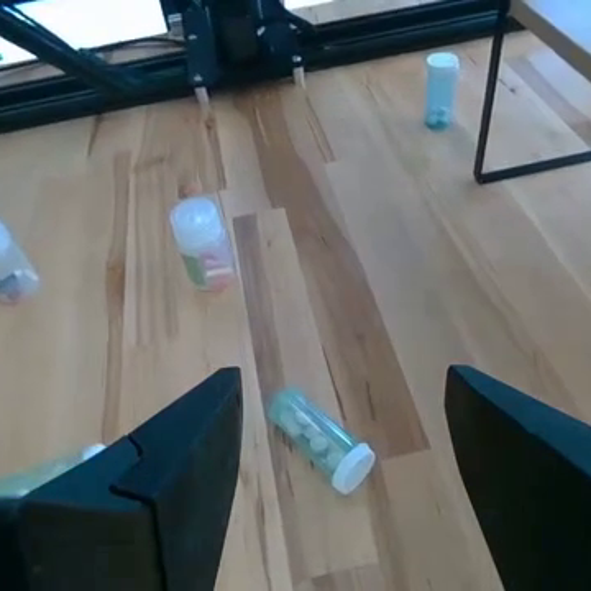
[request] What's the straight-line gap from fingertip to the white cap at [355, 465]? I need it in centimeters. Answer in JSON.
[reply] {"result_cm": 17.6}
